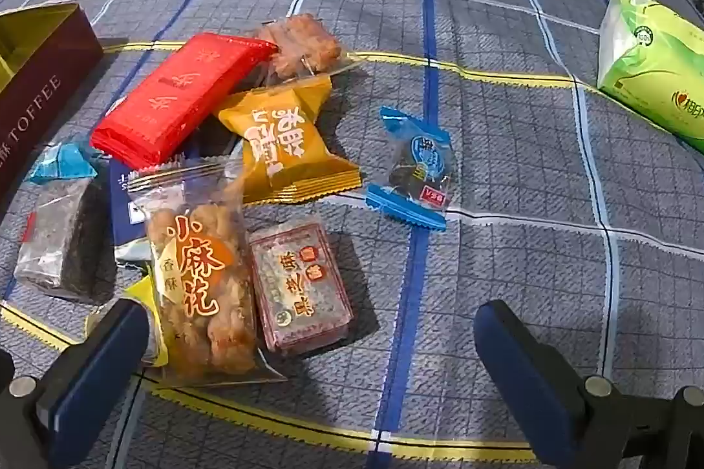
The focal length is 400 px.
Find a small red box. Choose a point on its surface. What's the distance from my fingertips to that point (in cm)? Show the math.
Where the fingertips would meet: at (312, 294), depth ≈ 12.9 cm
Small red box: at (301, 294), depth ≈ 14.4 cm
Ahead = object depth − fingertip depth = 14.4 − 12.9 = 1.5 cm
Right of the fingertips ≈ -0.4 cm
Down from the fingertips ≈ 0.4 cm
Total distance = √(ahead² + right² + down²) = √(1.5² + (-0.4)² + 0.4²) = 1.6 cm
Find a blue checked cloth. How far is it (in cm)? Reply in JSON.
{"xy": [544, 255], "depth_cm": 16.4}
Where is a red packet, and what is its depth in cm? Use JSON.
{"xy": [181, 100], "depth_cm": 20.0}
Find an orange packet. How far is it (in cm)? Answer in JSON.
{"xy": [285, 145], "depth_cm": 18.1}
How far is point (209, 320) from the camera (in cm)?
14.2
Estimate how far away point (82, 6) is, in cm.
35.4
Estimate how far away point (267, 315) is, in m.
0.142
